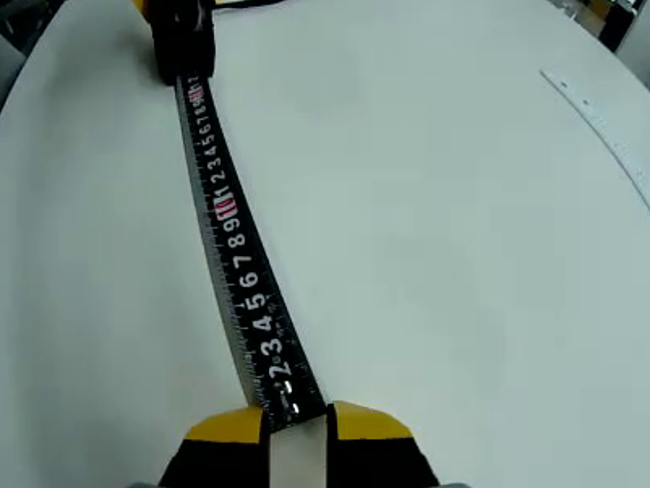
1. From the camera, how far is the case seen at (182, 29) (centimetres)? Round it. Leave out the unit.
19
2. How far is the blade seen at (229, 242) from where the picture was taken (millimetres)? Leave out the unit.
152
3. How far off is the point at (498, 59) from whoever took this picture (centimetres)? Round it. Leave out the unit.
31
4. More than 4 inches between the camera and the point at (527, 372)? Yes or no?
yes
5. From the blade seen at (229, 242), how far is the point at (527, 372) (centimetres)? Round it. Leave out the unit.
16
